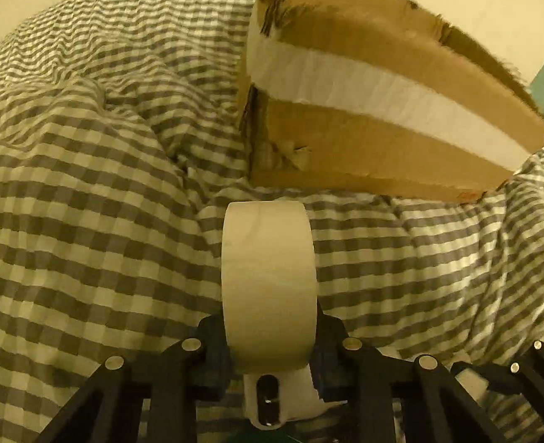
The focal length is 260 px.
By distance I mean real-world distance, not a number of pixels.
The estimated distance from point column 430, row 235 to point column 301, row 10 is 187 millimeters.
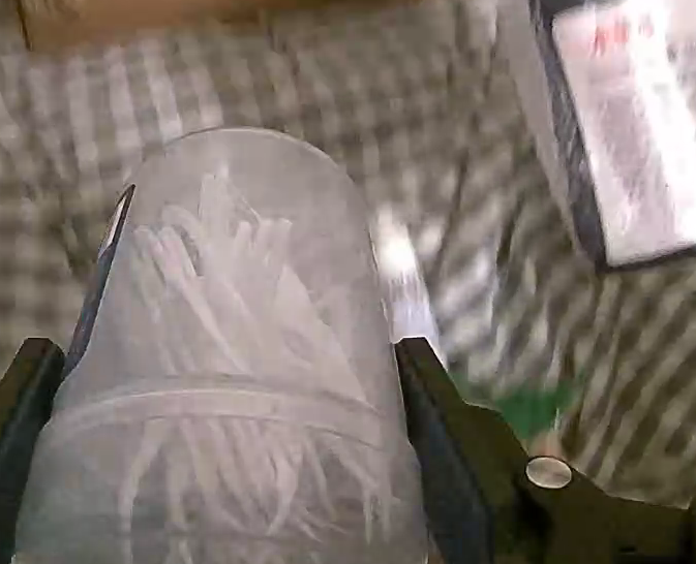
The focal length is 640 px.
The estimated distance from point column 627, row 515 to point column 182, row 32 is 297 millimeters.
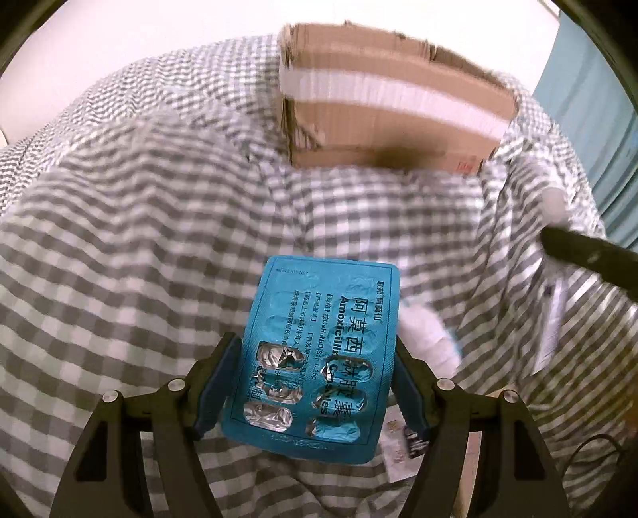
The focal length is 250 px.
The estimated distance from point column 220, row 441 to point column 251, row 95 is 429 millimeters.
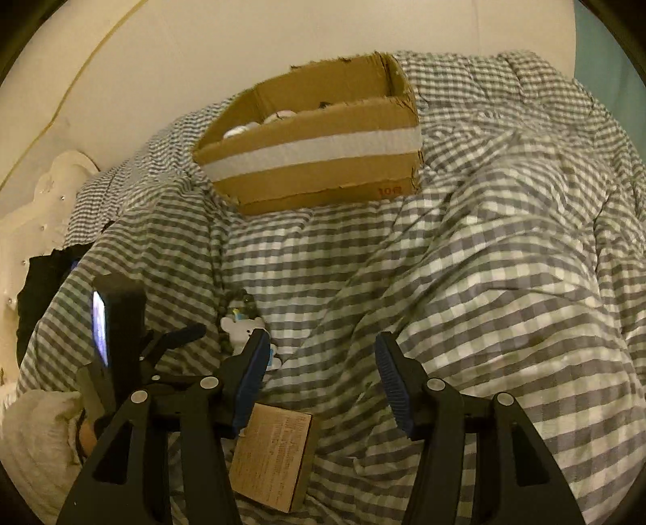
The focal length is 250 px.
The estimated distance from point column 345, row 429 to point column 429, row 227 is 198 millimeters.
